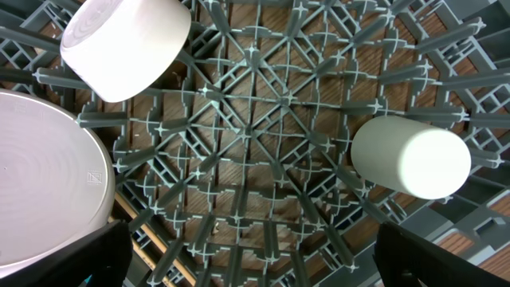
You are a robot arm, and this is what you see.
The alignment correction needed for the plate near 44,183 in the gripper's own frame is 18 centimeters to the left and 5 centimeters down.
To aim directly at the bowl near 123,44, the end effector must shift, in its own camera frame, up.
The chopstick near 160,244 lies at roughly 31 centimeters from the camera.
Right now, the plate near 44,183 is 22 centimeters from the gripper tips.
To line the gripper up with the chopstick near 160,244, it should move 11 centimeters to the left and 17 centimeters down.
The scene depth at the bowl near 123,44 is 19 centimeters.
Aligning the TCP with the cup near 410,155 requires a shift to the right.
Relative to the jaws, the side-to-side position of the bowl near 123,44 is 10 centimeters to the left.
